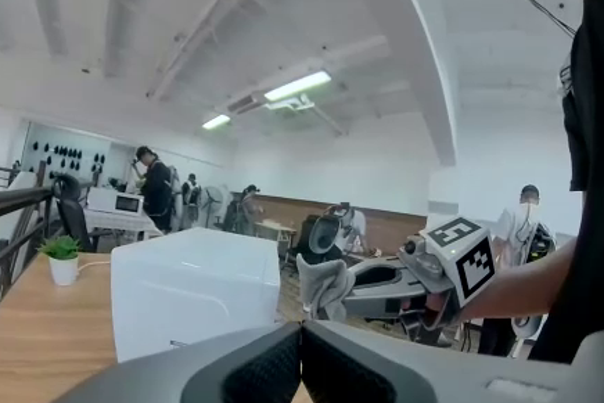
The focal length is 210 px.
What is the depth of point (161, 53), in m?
2.84
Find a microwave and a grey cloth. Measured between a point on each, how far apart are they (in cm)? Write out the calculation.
Microwave: at (107, 197), depth ≈ 187.6 cm
Grey cloth: at (326, 283), depth ≈ 20.9 cm
Gap across the image ≈ 222.7 cm
Depth gap = 187.6 − 20.9 = 166.7 cm
Distance = √(gap across the image² + depth gap²) = √(222.7² + 166.7²) = 278.2 cm
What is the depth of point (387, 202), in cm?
316.2
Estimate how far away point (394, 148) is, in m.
3.18
